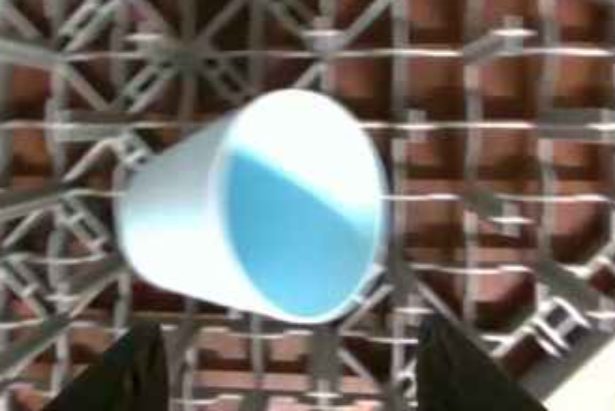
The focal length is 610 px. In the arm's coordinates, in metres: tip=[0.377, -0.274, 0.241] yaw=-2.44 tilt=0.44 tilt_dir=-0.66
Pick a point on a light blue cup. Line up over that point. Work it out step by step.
Light blue cup: at (289, 166)
Going straight down, the gripper lands at: (313, 241)
Gap right in the picture ≈ -0.009 m
Gap up in the picture ≈ 0.028 m
Picture right, in the arm's axes = (cos(yaw), sin(yaw)) = (cos(-2.44), sin(-2.44)) = (-0.764, -0.645)
Picture up, in the arm's axes = (-sin(yaw), cos(yaw)) = (0.645, -0.764)
Move = gap right × picture right + gap up × picture up = -0.009 × (-0.764, -0.645) + 0.028 × (0.645, -0.764) = (0.025, -0.016) m
Target = tip + move = (0.377, -0.274) + (0.025, -0.016) = (0.402, -0.290) m
Length of the move = √(0.025² + (-0.016)²) = 0.030 m
Lined up before the move (within 0.02 m)? 0.030 ≥ 0.02, so no
